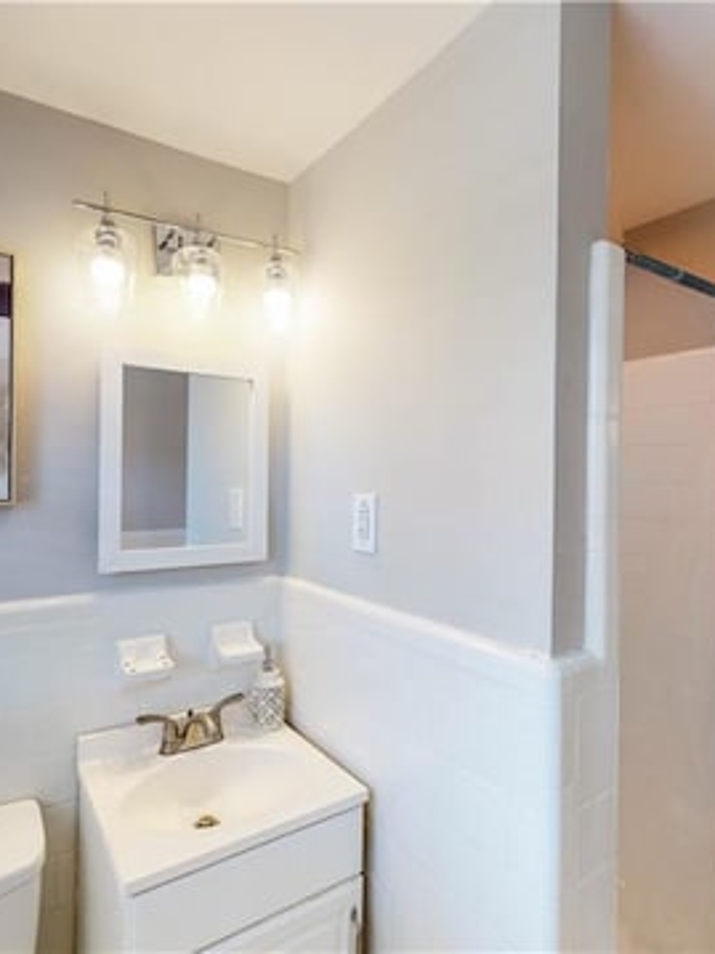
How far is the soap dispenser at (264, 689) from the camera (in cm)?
152.8
